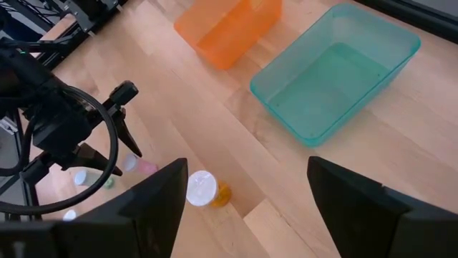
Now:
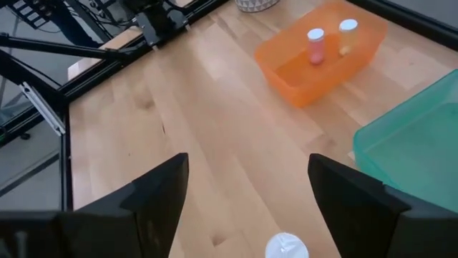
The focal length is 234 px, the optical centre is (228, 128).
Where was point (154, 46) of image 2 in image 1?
[89, 32]
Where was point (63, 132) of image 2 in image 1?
[15, 131]
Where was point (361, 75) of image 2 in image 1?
[271, 30]
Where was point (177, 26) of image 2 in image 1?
[109, 7]
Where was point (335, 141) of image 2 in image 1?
[250, 92]
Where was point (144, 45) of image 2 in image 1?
[79, 32]
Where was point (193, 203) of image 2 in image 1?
[139, 168]
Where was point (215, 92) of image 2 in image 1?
[150, 66]
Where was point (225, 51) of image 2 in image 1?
[156, 26]
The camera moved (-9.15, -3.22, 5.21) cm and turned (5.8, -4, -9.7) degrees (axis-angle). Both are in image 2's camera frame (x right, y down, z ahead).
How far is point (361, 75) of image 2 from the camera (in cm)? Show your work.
Match in image 1: (271, 30)
Lens distortion: small
Without the rotation = (271, 30) rotated by (-5.8, 4, 9.7) degrees = (300, 65)
Parallax in x = 300 - 361 = -61 px
Pixels from centre = 300 - 228 = 72 px
Depth = (focal length × move right - pixels from centre × move ahead) / parallax = (234 × (-9.15) - 72 × 5.21) / (-61) = (-2141.1 - 375.12) / (-61) = -2516.22 / (-61) = 41.2 cm
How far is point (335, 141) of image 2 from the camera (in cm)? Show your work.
Match in image 1: (250, 92)
Lens distortion: small
Without the rotation = (250, 92) rotated by (-5.8, 4, 9.7) degrees = (270, 121)
Parallax in x = 270 - 335 = -65 px
Pixels from centre = 270 - 228 = 42 px
Depth = (focal length × move right - pixels from centre × move ahead) / parallax = (234 × (-9.15) - 42 × 5.21) / (-65) = (-2141.1 - 218.82) / (-65) = -2359.92 / (-65) = 36.3 cm
